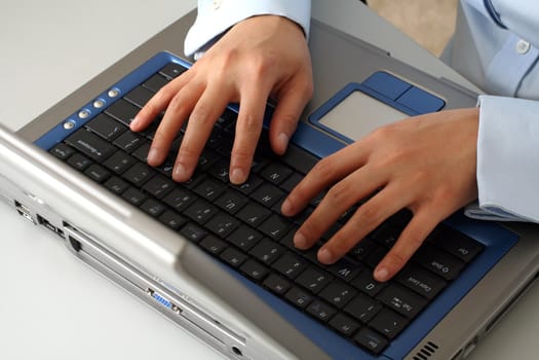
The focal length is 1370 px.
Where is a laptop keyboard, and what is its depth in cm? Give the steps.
Location: (262, 223)
Edge pixels: (77, 131), (425, 303)
Apparent size = √((425 - 77)² + (303 - 131)²) = 388 px
Physical size ≈ 27.0 cm
Depth = focal length × physical size / apparent size = 1370 × 27.0 / 388 = 95.3 cm
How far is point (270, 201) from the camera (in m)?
0.97
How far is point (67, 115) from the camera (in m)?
1.04
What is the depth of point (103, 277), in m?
0.98
